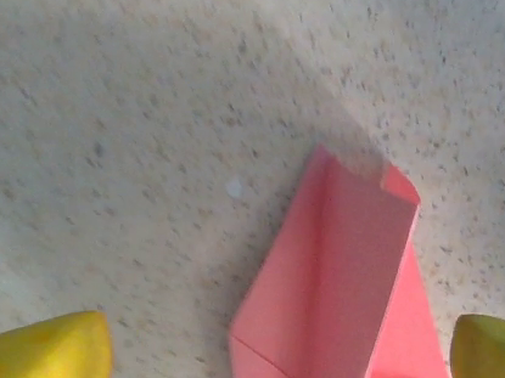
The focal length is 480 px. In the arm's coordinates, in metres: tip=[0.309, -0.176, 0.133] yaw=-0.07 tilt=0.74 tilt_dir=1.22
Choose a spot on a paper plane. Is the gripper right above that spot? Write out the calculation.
Paper plane: at (336, 300)
Where the gripper would land: (212, 304)
Gap right in the picture ≈ 0.047 m
Gap up in the picture ≈ 0.003 m
Picture right, in the arm's axes = (cos(yaw), sin(yaw)) = (cos(-0.07), sin(-0.07)) = (0.998, -0.070)
Picture up, in the arm's axes = (-sin(yaw), cos(yaw)) = (0.070, 0.998)
Move = gap right × picture right + gap up × picture up = 0.047 × (0.998, -0.070) + 0.003 × (0.070, 0.998) = (0.047, 0.000) m
Goal = tip + move = (0.309, -0.176) + (0.047, 0.000) = (0.356, -0.176) m
Length of the move = √(0.047² + 0.000²) = 0.047 m
Lined up (within 0.02 m)? 0.047 ≥ 0.02, so no
